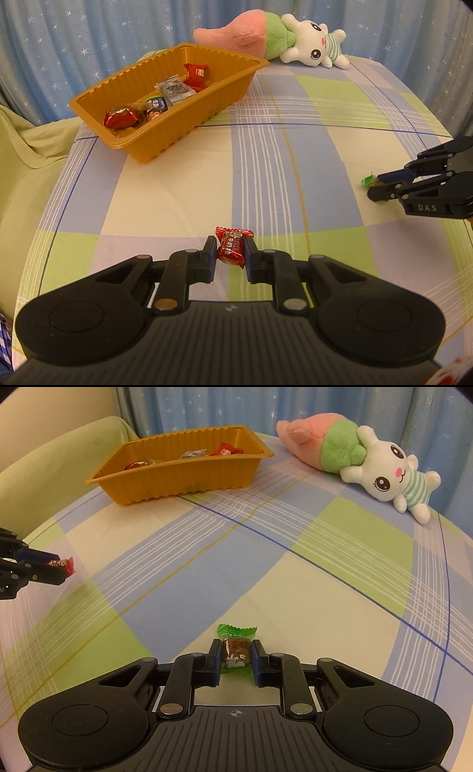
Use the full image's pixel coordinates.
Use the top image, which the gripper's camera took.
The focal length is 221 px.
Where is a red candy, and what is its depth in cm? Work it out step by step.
Pixel: (232, 248)
Opposite edges: (226, 263), (235, 228)
Span in pixels = sqrt((235 - 226)^2 + (263 - 228)^2) = 36 px
True span: about 2.7 cm
Distance = focal length * true span / span in pixels = 221 * 2.7 / 36 = 16.6 cm
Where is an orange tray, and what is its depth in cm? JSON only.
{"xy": [189, 127], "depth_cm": 28.8}
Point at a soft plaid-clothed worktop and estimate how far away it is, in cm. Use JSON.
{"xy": [266, 178], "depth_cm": 25.4}
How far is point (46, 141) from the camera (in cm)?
70.8
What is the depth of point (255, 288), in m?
0.180
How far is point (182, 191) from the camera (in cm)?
24.5
